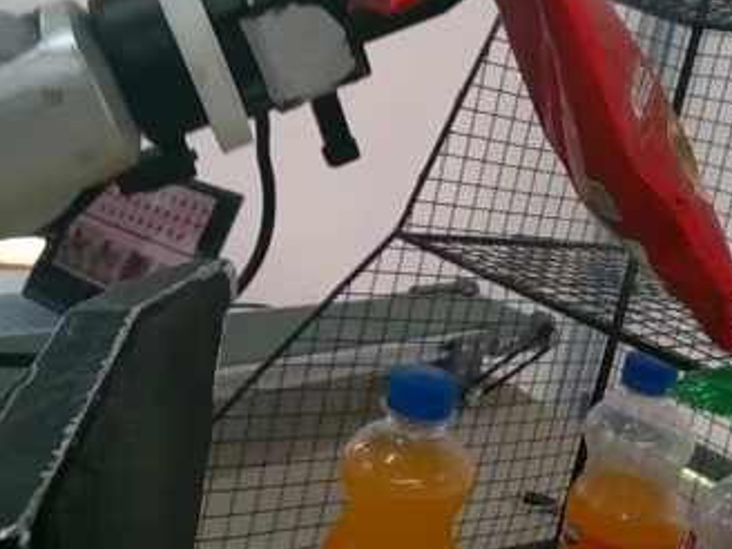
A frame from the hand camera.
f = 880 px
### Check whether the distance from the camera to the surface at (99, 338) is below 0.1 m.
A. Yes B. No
A.

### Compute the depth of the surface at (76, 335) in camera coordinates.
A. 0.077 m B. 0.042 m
A.

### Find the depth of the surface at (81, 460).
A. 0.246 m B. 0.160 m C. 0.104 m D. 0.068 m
D.

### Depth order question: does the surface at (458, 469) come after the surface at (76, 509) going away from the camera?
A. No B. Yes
B.

